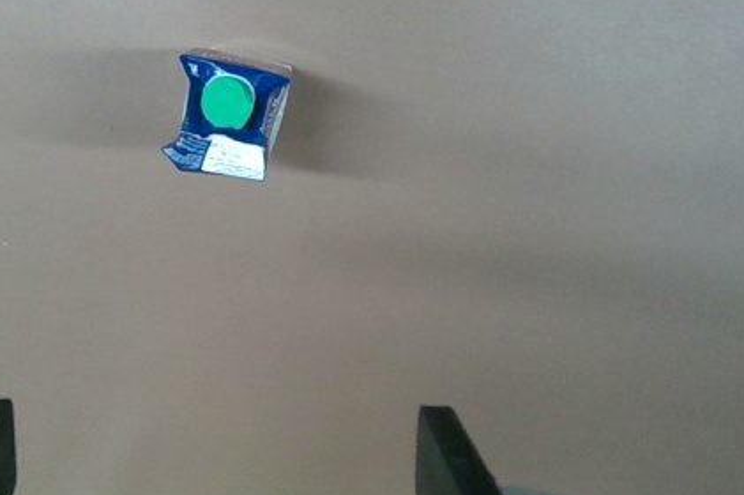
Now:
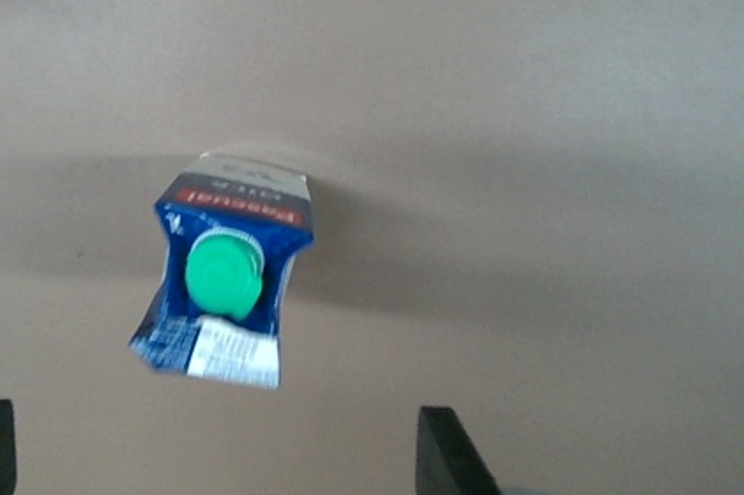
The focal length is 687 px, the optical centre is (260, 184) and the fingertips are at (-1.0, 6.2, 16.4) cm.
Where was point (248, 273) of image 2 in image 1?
[244, 99]
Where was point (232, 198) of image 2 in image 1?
[233, 58]
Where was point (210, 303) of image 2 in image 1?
[218, 120]
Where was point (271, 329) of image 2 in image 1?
[259, 142]
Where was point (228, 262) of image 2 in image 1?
[230, 92]
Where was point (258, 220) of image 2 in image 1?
[252, 69]
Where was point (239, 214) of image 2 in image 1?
[238, 65]
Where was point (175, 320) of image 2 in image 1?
[194, 135]
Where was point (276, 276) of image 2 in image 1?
[263, 106]
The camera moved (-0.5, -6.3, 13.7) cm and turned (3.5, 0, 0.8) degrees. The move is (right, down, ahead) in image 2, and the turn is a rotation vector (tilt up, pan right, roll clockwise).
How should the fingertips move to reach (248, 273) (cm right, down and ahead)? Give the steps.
In image 1: (244, 99)
Lens distortion: small
Corrected for the turn = (244, 99) rotated by (-3.5, 0, -0.8) degrees = (243, 142)
Parallax in y = 142 - 273 = -131 px
Pixels from centre = 142 - 184 = -42 px
Depth = (focal length * move down - pixels from centre * move ahead) / parallax = (687 * (-6.3) - (-42) * 13.7) / (-131) = (-4328.1 - (-575.4)) / (-131) = -3752.7 / (-131) = 28.6 cm
Right of the camera = (x - centre x) * depth / focal length = (248 - 260) * 28.6 / 687 = -0.5 cm
Down from the camera = (y - centre y) * depth / focal length = (273 - 184) * 28.6 / 687 = 3.7 cm
From the fingertips = (right, down, depth) - fingertips = (-0.5, 3.7, 28.6) - (-1.0, 6.2, 16.4) = (0.5, -2.5, 12.2) cm
Would the fingertips close on that exact spot? no
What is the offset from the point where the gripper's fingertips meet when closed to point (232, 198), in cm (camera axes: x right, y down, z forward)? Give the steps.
In image 1: (233, 58)
Lens distortion: small
Corrected for the turn = (233, 58) rotated by (-3.5, 0, -0.8) degrees = (232, 101)
Parallax in y = 101 - 198 = -97 px
Pixels from centre = 101 - 184 = -83 px
Depth = (focal length * move down - pixels from centre * move ahead) / parallax = (687 * (-6.3) - (-83) * 13.7) / (-97) = (-4328.1 - (-1137.1)) / (-97) = -3191 / (-97) = 32.9 cm
Right of the camera = (x - centre x) * depth / focal length = (232 - 260) * 32.9 / 687 = -1.3 cm
Down from the camera = (y - centre y) * depth / focal length = (198 - 184) * 32.9 / 687 = 0.7 cm
From the fingertips = (right, down, depth) - fingertips = (-1.3, 0.7, 32.9) - (-1.0, 6.2, 16.4) = (-0.3, -5.5, 16.5) cm
Would the fingertips close on that exact spot? no
